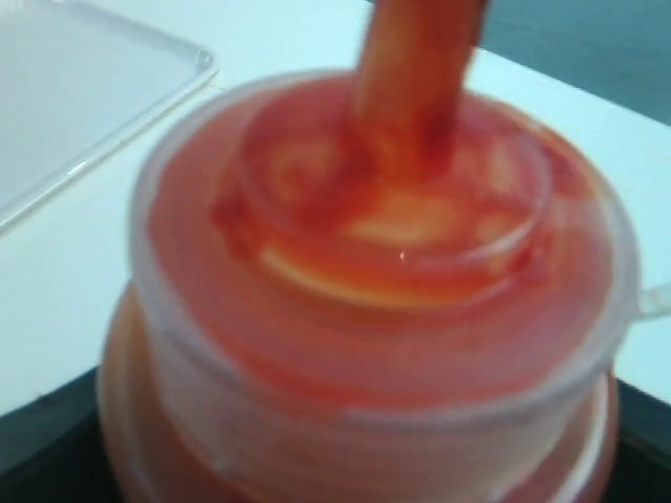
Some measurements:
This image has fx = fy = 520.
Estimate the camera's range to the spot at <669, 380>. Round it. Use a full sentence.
Relative to the camera, the spot at <669, 380> sits at a depth of 11 in.

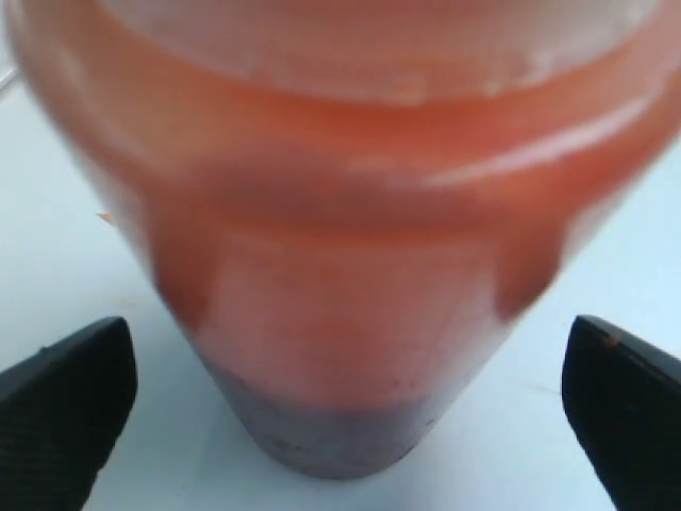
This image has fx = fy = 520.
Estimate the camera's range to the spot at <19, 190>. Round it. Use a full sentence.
Relative to the camera, the spot at <19, 190> sits at a depth of 8 in.

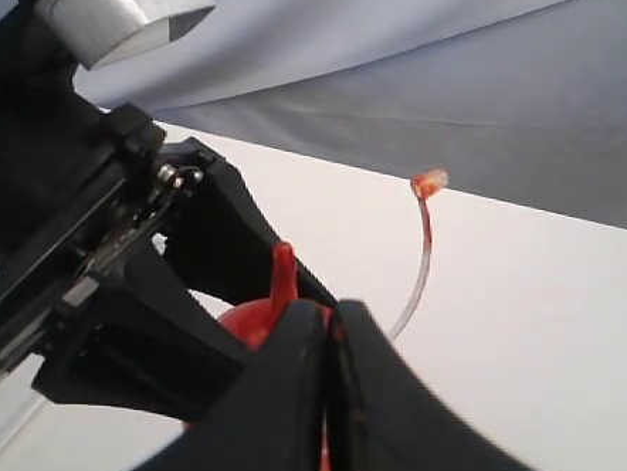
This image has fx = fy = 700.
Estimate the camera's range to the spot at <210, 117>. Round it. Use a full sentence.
Relative to the camera, the spot at <210, 117> sits at a depth of 53 in.

